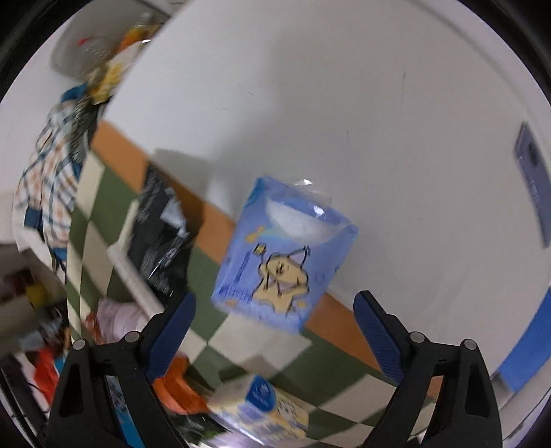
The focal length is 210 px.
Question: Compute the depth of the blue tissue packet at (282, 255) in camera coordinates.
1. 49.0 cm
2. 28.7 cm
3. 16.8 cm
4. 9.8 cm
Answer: 3.

